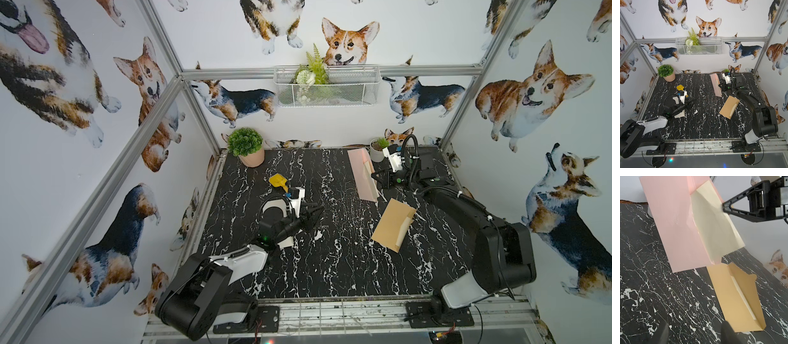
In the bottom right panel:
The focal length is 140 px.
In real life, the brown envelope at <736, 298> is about 21 centimeters long.
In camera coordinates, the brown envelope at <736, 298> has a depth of 40 centimeters.
